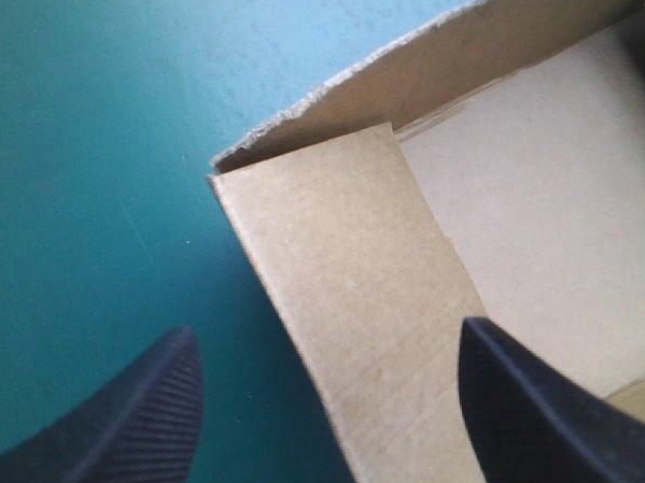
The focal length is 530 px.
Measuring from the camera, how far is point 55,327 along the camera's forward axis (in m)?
0.287

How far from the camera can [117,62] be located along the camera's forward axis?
11.27 inches

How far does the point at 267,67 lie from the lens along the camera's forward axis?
288 millimetres

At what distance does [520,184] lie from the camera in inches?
11.13

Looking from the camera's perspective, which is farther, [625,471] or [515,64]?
[515,64]

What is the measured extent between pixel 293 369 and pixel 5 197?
0.586ft

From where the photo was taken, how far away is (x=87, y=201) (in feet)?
0.943

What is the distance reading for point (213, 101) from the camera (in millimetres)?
287

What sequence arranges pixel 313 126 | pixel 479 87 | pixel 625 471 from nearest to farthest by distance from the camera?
pixel 625 471 → pixel 313 126 → pixel 479 87

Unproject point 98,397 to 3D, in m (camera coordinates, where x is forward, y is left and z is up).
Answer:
(0.088, 0.036, -0.025)

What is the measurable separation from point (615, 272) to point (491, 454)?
0.219 m

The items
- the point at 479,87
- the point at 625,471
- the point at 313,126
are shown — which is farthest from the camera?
the point at 479,87

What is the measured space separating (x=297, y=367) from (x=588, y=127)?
0.202 meters

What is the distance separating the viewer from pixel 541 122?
11.19 inches

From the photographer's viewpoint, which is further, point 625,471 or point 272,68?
point 272,68

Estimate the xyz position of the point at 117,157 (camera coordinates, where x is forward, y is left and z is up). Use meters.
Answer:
(0.287, 0.110, 0.045)

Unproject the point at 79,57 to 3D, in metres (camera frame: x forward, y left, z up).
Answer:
(0.287, 0.131, 0.100)

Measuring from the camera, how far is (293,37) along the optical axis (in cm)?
28.8

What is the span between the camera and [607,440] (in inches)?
2.83

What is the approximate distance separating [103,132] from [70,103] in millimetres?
24

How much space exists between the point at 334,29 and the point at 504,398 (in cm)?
24.2
